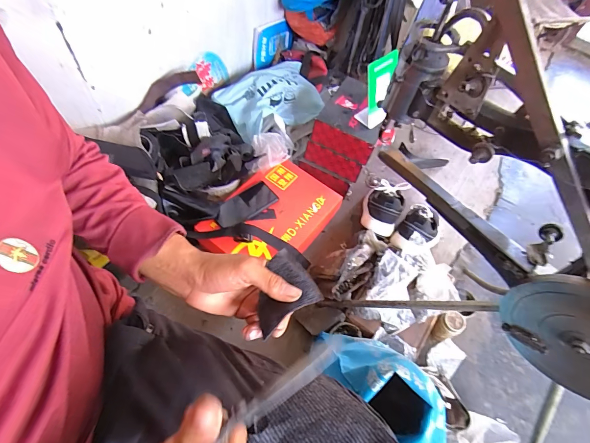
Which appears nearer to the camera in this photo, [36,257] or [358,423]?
[36,257]

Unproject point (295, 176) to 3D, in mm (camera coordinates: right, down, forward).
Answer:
(2, -115, 836)

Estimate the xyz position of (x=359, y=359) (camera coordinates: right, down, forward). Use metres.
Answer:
(0.102, 0.217, 0.512)

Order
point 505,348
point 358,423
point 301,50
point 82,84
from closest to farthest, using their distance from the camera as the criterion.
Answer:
point 358,423, point 82,84, point 505,348, point 301,50

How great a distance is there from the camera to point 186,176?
2.594ft

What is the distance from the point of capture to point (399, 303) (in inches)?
23.55

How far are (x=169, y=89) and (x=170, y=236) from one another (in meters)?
0.59

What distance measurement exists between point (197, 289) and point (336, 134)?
579mm

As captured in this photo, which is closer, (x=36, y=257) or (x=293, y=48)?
(x=36, y=257)

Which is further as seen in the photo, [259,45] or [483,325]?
[259,45]

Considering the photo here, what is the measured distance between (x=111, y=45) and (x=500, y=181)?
109.4cm

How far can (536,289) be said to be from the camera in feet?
1.24

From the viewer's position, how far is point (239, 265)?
0.34 metres

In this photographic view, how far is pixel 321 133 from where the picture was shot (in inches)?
32.48

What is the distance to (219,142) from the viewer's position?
81.0 centimetres

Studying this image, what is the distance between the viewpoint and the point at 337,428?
0.978 feet

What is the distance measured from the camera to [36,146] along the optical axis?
229mm

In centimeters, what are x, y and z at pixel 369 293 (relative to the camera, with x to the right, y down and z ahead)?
(15.9, 15.4, 69.3)

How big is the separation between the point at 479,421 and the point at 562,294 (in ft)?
1.39

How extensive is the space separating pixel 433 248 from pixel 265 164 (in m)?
0.51

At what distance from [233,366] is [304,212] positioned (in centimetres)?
48.0

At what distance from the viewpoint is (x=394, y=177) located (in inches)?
39.91

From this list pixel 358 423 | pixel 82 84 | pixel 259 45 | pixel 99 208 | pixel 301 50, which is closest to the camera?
pixel 358 423
